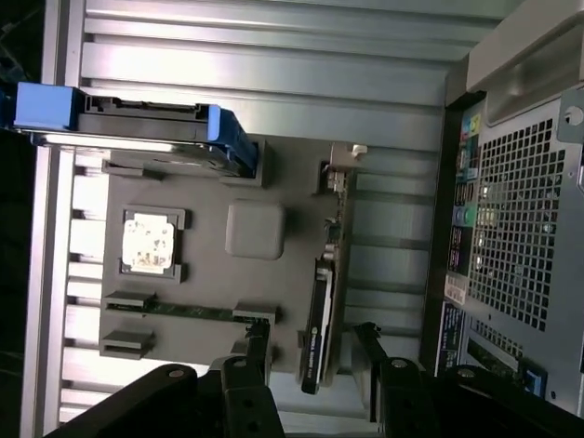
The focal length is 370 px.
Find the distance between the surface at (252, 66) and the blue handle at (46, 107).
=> Around 193 millimetres.
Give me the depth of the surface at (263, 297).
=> Around 323 millimetres.
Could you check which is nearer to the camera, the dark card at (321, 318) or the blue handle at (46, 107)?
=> The blue handle.
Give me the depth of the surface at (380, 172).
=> Around 323 millimetres.
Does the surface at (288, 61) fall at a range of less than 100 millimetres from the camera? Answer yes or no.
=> No.
